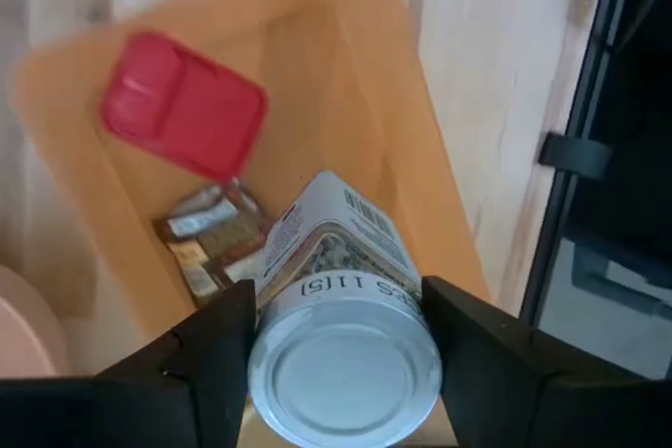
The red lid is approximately 0.064 meters in width.
